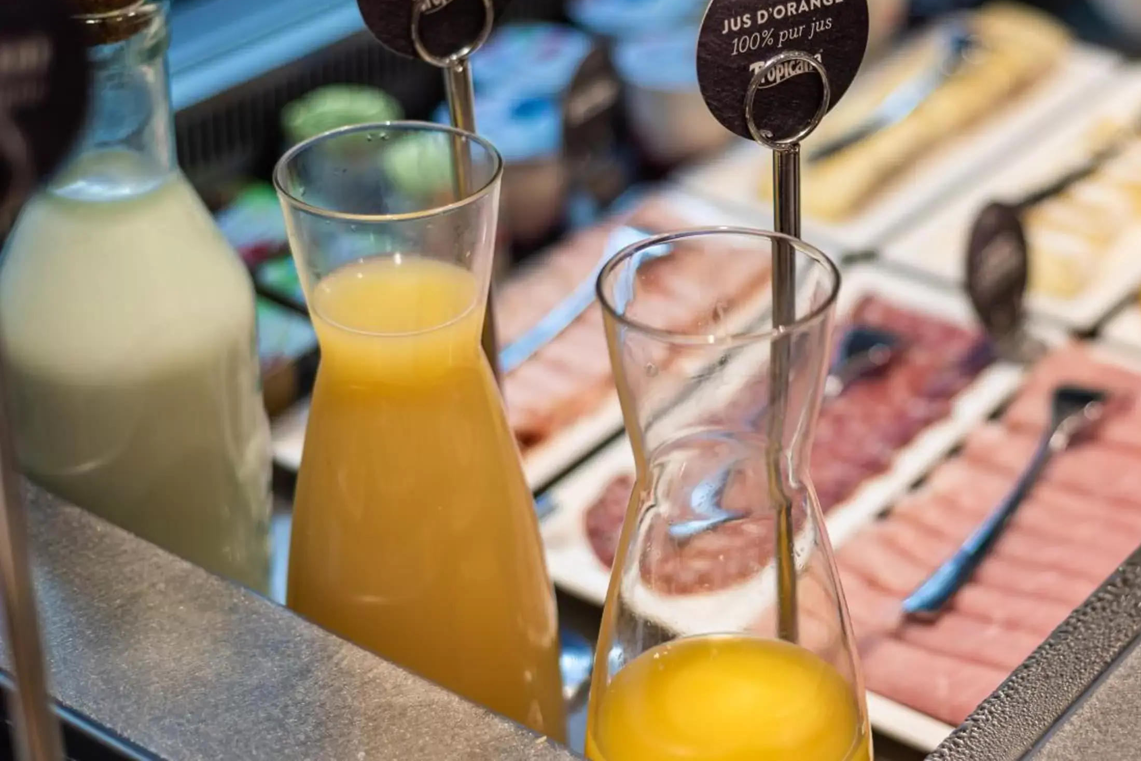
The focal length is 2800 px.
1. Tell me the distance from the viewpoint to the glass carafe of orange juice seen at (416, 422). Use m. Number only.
1.1
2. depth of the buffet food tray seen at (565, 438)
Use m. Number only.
1.4
